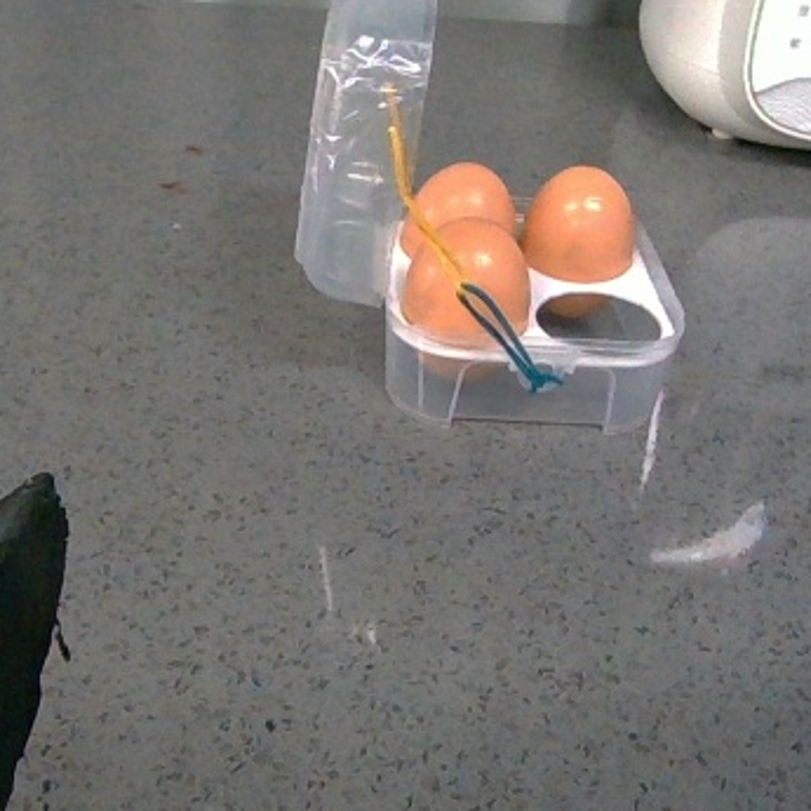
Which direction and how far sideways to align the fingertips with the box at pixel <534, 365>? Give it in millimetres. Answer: right 47 mm
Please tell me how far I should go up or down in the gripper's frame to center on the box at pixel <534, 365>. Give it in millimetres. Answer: down 96 mm
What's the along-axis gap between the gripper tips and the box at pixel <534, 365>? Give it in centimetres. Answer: roughly 17.5 cm
